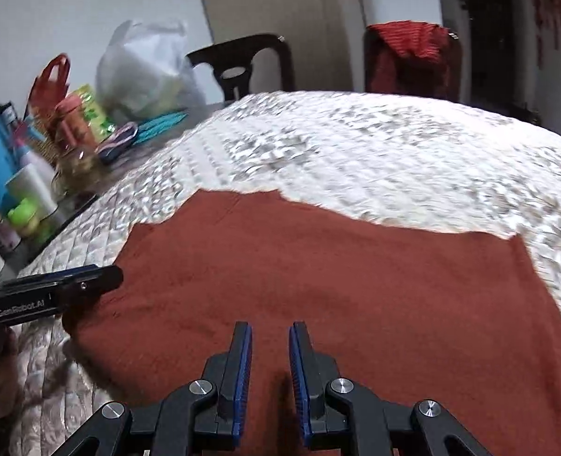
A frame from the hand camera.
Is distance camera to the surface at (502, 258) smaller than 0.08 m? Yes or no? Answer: no
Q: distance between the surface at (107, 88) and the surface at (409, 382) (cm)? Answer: 99.9 cm
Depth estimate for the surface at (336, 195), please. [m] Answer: 0.278 m
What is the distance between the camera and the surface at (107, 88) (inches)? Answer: 28.1 in
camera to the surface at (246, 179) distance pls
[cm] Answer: 33.5 cm
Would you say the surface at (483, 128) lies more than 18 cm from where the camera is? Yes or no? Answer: yes
